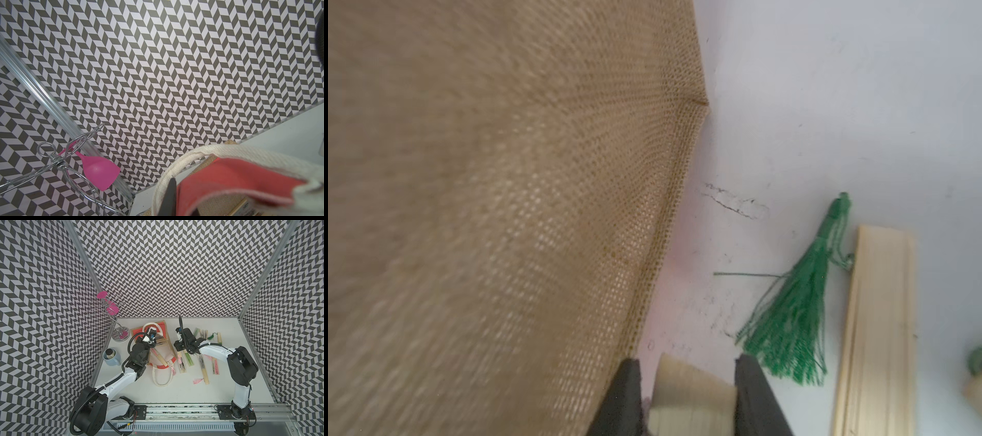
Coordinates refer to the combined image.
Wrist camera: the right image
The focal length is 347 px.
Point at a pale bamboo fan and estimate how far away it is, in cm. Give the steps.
Position in the image: (689, 406)
Edge pixels: (647, 416), (734, 423)
Span in the image = √((734 − 647)² + (423 − 416)²) = 87 px
Physical span ≈ 1.7 cm
Distance from the camera = focal length × physical span ÷ span in the image = 347 × 1.7 ÷ 87 = 6.8 cm
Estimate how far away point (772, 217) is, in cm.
19.1
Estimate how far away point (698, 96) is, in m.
0.203
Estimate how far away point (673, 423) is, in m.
0.067
